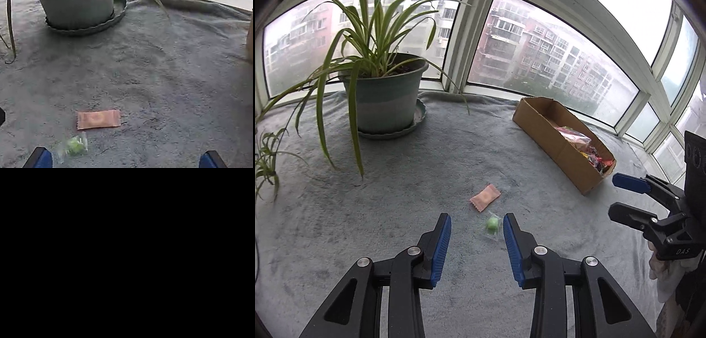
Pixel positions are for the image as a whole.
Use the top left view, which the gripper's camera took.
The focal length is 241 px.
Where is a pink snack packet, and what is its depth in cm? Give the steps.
Pixel: (98, 119)
Edges: (76, 121), (120, 118)
Apparent size = √((120 - 76)² + (121 - 118)²) = 44 px
True size ≈ 5.0 cm
Distance = focal length · true size / apparent size = 241 · 5.0 / 44 = 27.4 cm
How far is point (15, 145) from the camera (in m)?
0.260
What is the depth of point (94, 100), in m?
0.292
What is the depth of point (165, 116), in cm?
26.3
